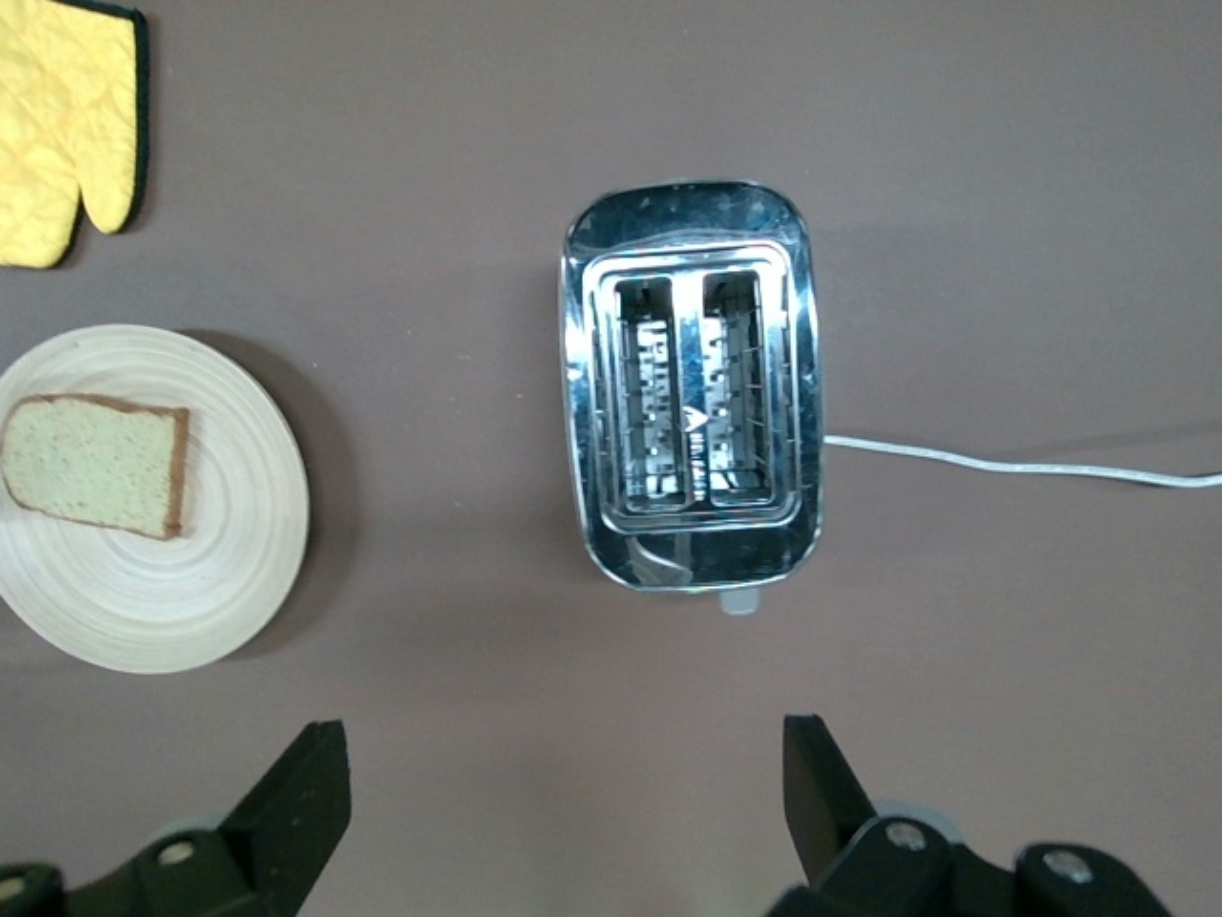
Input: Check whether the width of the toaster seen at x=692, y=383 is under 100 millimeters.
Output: No.
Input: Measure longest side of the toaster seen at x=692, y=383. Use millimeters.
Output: The actual length of the toaster seen at x=692, y=383 is close to 244 millimeters.
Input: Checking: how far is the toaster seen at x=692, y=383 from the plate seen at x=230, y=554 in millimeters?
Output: Taking depth into account, the toaster seen at x=692, y=383 and the plate seen at x=230, y=554 are 452 millimeters apart.
